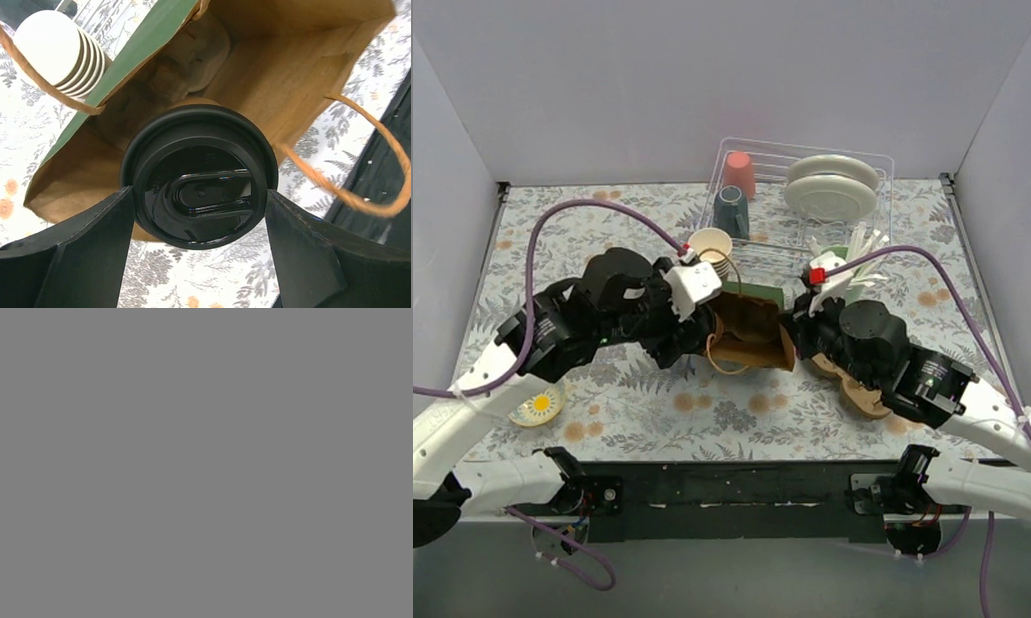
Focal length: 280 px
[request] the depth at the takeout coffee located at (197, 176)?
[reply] 14.2 cm
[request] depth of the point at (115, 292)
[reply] 11.4 cm
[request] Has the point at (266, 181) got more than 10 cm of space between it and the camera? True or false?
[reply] true
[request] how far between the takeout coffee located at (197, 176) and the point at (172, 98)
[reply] 27.1 cm
